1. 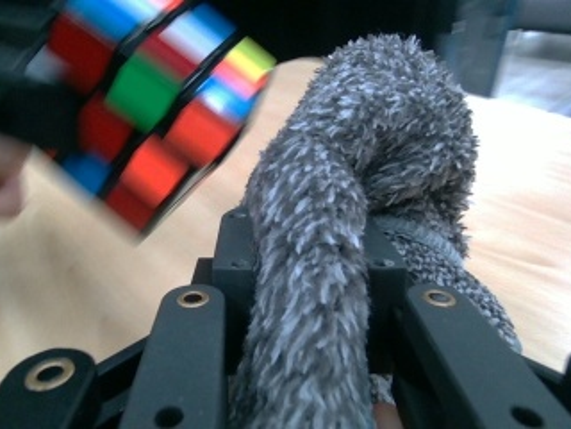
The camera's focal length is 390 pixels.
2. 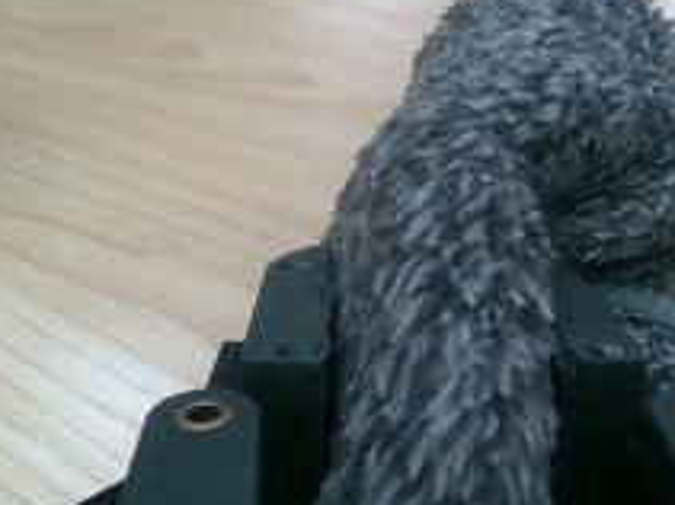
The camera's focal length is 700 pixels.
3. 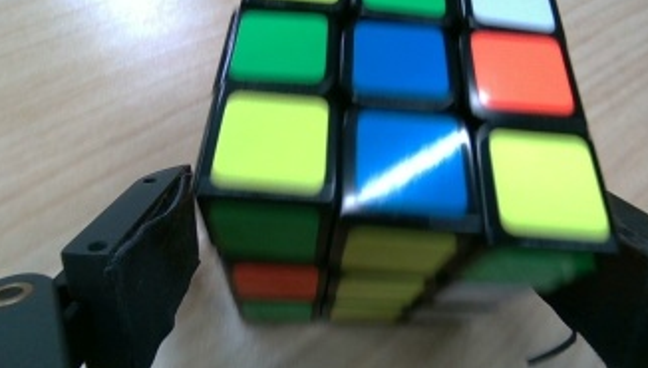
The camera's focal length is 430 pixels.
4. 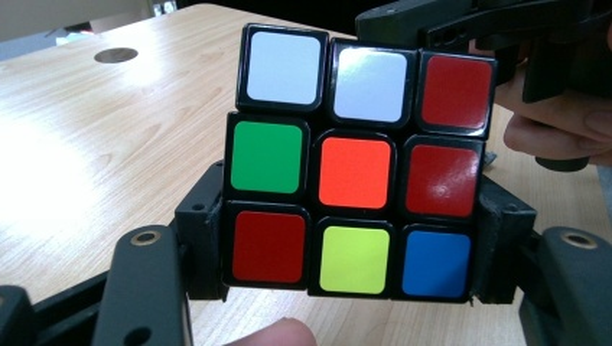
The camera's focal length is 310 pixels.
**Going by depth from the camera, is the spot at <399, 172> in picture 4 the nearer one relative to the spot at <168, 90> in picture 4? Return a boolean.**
true

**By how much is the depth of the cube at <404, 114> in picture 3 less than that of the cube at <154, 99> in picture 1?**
36 millimetres

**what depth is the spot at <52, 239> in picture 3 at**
roughly 107 millimetres

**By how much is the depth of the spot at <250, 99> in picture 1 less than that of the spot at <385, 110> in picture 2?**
131 millimetres

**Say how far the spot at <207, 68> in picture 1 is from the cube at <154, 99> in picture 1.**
roughly 17 millimetres

